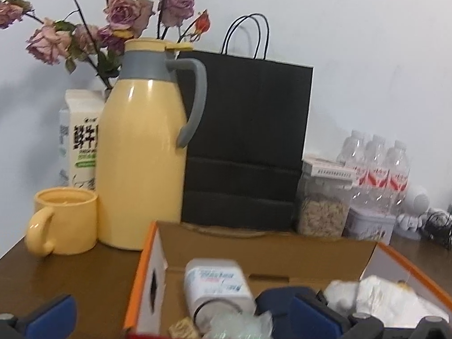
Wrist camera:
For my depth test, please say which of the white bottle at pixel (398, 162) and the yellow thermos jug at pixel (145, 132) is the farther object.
the white bottle

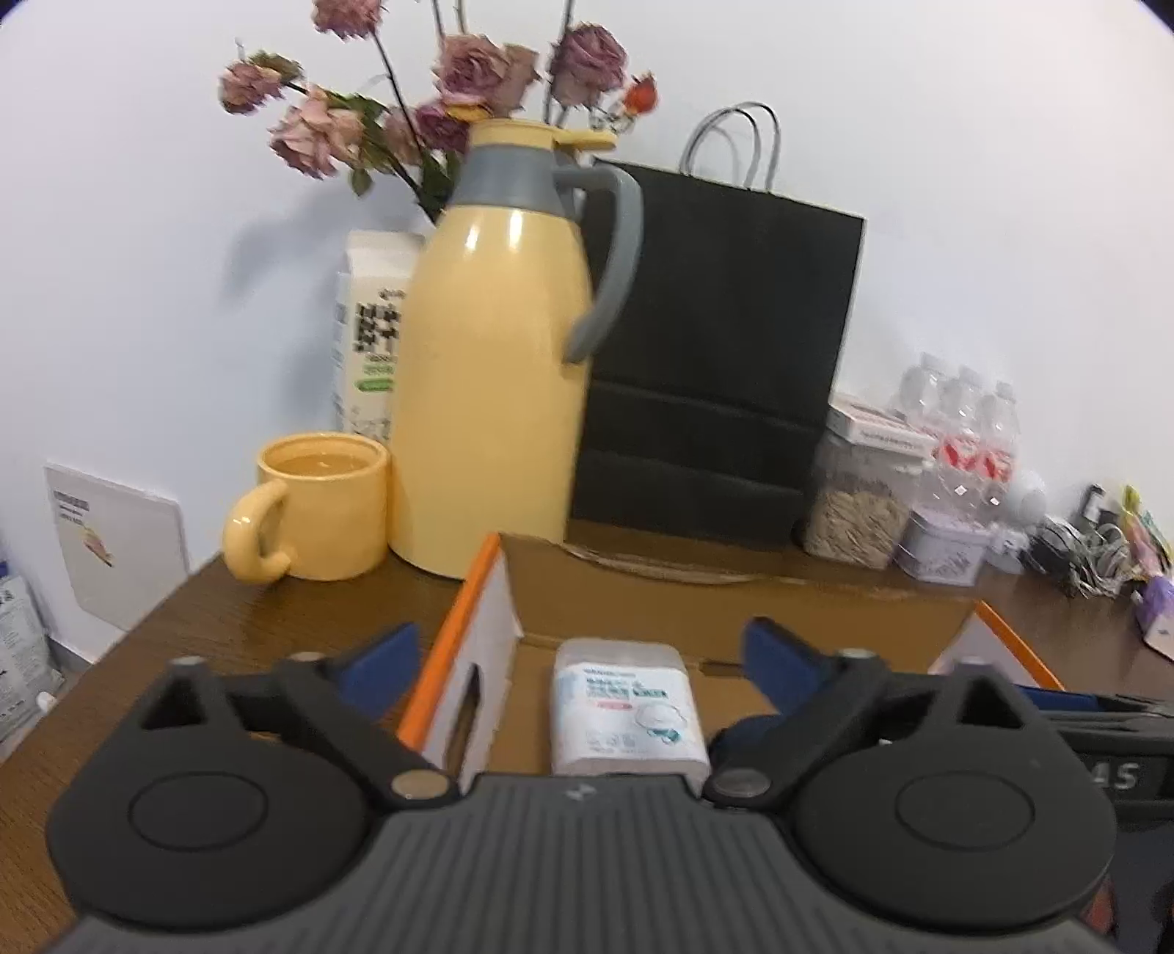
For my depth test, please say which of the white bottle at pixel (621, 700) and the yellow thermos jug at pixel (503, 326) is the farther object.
the yellow thermos jug

